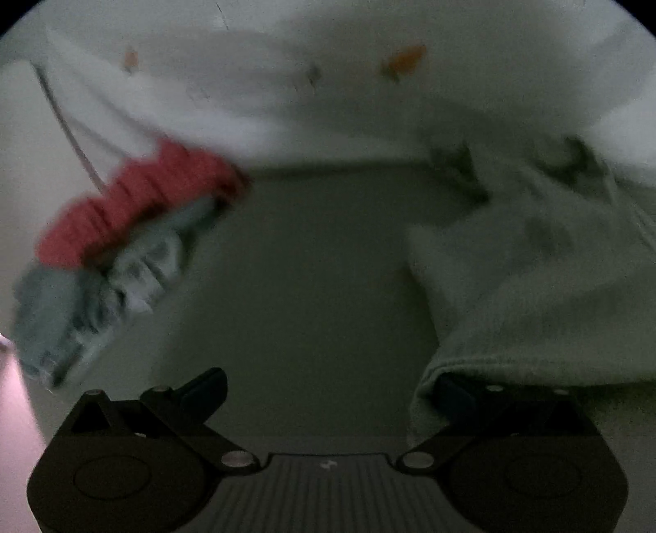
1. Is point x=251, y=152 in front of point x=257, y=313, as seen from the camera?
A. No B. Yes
A
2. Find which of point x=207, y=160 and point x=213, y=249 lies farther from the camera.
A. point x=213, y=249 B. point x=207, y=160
B
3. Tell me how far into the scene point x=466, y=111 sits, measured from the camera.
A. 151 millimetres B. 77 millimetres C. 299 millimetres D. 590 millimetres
C
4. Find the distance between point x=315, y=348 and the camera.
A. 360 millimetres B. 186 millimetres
B
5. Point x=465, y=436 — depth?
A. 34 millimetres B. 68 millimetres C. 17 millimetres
B
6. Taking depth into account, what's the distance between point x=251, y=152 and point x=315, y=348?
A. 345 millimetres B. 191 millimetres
A
